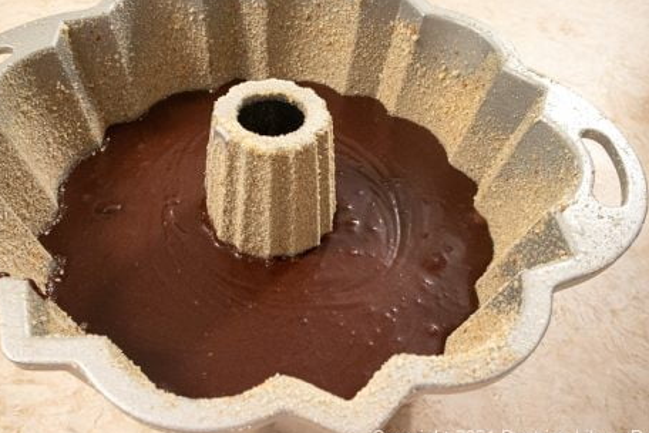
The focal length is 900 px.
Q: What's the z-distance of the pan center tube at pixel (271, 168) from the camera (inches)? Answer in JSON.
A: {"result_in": 15.4}
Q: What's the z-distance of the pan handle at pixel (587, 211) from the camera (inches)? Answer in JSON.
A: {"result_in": 14.6}
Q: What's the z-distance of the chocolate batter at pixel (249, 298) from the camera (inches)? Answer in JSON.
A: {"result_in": 15.7}
